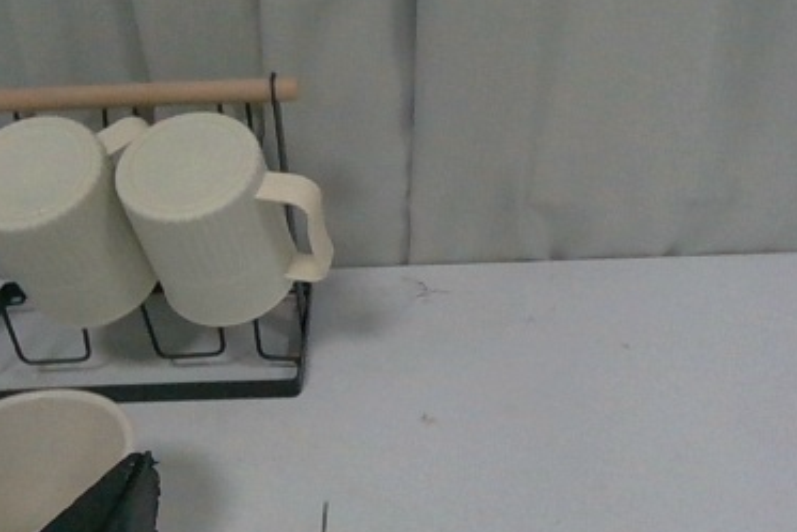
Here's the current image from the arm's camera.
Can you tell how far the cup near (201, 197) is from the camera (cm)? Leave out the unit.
41.9
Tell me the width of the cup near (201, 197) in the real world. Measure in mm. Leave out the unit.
88
